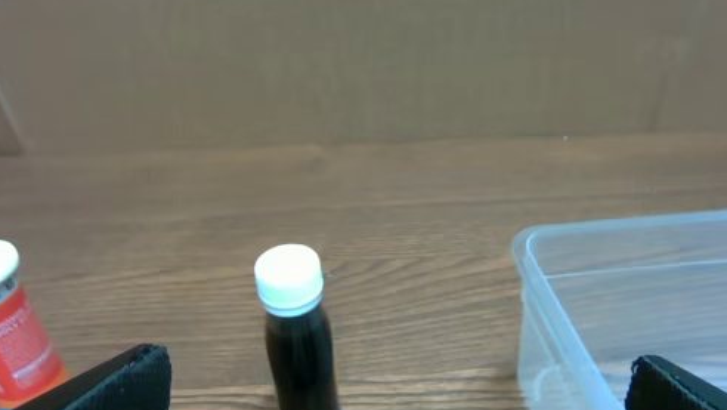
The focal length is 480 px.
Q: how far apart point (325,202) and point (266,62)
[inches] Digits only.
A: 7.5
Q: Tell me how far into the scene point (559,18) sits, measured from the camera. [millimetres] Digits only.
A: 532
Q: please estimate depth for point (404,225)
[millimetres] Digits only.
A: 446
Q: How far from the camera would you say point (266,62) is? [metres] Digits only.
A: 0.562
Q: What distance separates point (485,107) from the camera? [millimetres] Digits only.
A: 589
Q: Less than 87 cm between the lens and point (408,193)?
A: yep
